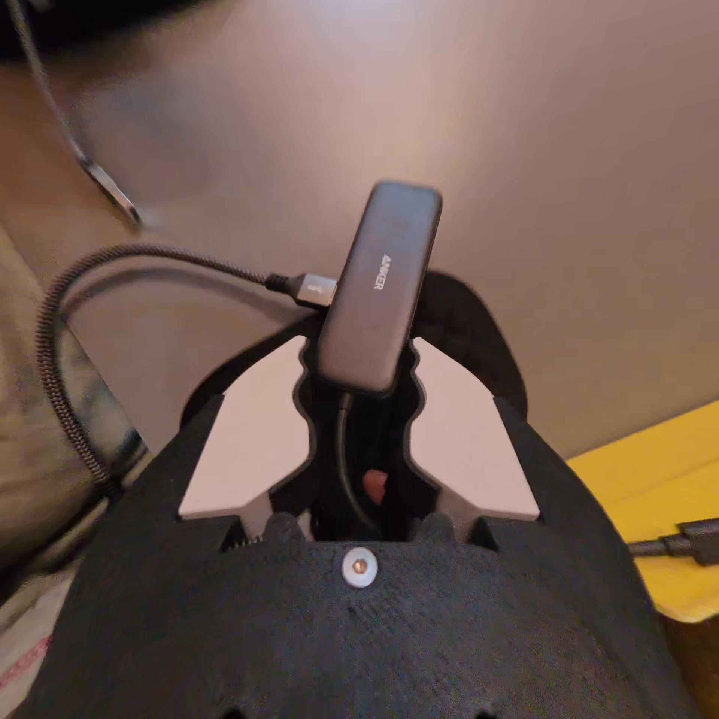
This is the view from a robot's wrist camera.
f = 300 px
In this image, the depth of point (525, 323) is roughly 7in.
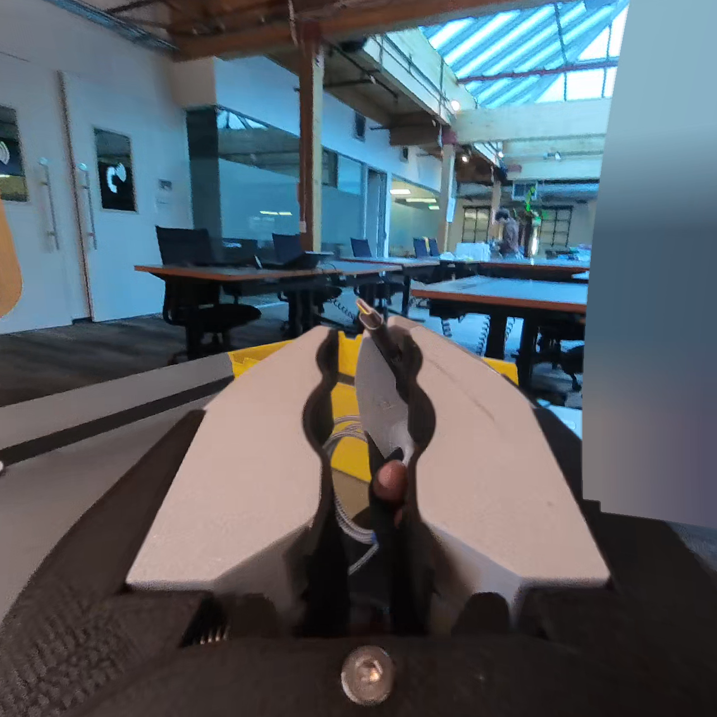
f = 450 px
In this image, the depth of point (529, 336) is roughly 104in.
